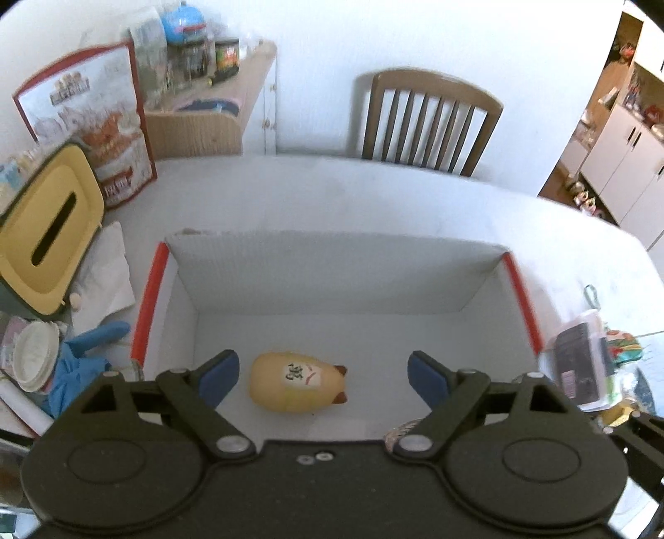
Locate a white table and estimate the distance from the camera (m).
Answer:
(374, 199), 0.412 m

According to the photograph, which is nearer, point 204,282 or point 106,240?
point 204,282

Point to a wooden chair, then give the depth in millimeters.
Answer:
(437,84), 782 millimeters

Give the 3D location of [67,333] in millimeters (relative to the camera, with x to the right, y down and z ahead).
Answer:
(-278, 54, 244)

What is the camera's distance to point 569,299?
0.351 m

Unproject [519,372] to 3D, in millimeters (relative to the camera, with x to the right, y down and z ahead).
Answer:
(154, 71, 204)

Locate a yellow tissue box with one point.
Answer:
[46,232]

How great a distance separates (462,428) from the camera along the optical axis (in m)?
0.065

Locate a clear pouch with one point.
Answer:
(581, 361)

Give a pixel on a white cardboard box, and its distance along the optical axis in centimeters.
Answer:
(332, 265), 24.5 centimeters

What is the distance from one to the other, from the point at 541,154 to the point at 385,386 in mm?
1409

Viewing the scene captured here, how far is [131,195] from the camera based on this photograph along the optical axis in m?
0.372

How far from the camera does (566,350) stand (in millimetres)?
279

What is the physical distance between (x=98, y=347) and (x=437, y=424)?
12.79 inches

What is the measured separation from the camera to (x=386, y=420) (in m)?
0.251

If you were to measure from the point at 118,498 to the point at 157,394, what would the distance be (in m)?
0.047

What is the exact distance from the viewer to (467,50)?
29.51 inches

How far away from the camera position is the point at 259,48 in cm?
73.2

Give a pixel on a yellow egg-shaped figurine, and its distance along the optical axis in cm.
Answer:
(296, 384), 21.7 cm

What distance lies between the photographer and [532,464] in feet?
0.146

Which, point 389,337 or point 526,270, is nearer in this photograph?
point 389,337

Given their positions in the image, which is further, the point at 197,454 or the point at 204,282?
the point at 204,282

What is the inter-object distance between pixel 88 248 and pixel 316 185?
1.065 feet
